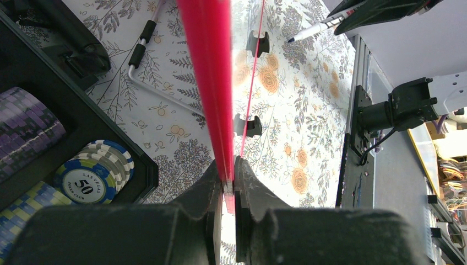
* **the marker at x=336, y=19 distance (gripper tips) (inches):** 7.7
